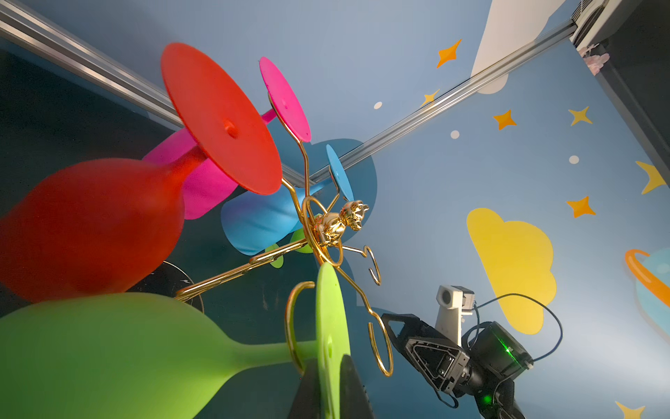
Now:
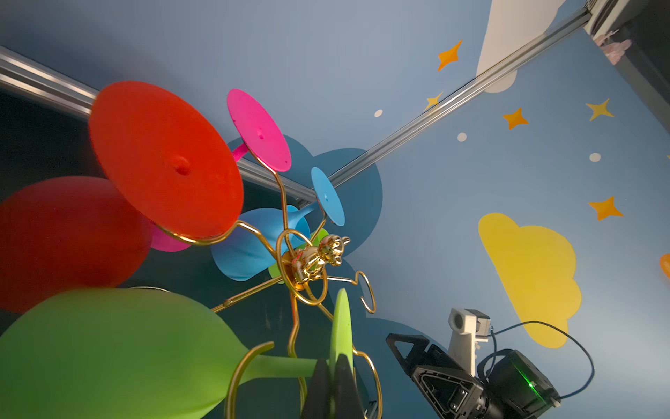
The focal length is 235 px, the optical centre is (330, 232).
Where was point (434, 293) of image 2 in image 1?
[423, 282]
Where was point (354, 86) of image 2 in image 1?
[358, 75]
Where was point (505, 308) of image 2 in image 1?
[487, 292]
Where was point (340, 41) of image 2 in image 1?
[349, 27]
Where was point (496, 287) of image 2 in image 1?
[480, 278]
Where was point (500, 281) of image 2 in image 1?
[484, 271]
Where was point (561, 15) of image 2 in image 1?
[550, 24]
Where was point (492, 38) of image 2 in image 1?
[488, 40]
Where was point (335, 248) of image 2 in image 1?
[356, 213]
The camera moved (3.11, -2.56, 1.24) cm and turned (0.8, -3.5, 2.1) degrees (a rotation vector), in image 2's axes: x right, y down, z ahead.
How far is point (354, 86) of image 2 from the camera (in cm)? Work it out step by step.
Same point in image 1: (358, 75)
Lens distortion: small, but non-square pixels can throw off triangulation
Depth by eye ≈ 54.0 cm
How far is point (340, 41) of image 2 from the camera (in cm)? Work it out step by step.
Same point in image 1: (349, 27)
Lens distortion: small, but non-square pixels can throw off triangulation
Depth by eye ≈ 42.9 cm
